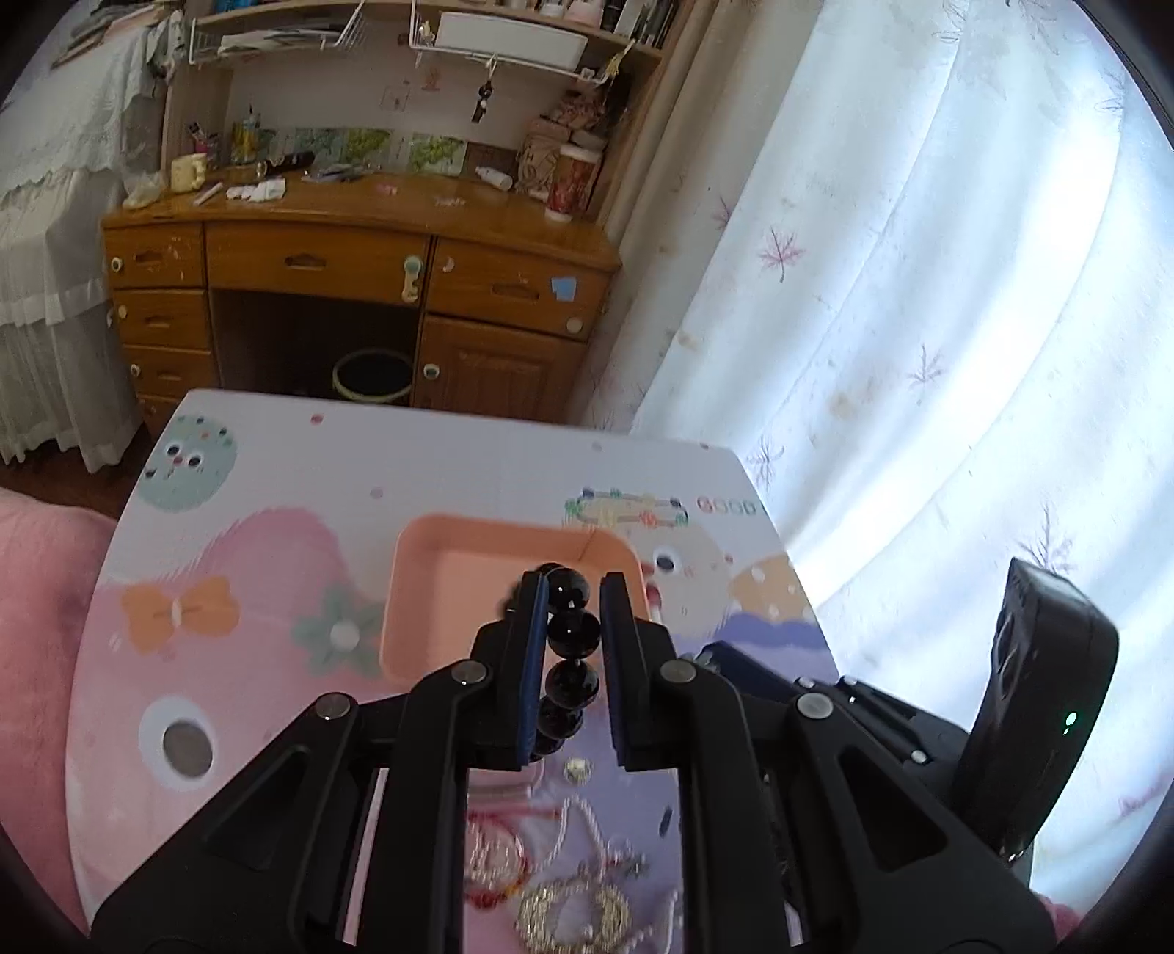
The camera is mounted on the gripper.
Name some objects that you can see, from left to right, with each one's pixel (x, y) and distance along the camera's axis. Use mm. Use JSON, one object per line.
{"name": "trash bin", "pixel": [378, 376], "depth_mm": 1149}
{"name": "pink plastic tray", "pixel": [452, 576], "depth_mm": 330}
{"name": "wooden desk", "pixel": [497, 304], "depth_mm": 820}
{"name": "red paper cup", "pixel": [575, 168], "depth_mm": 822}

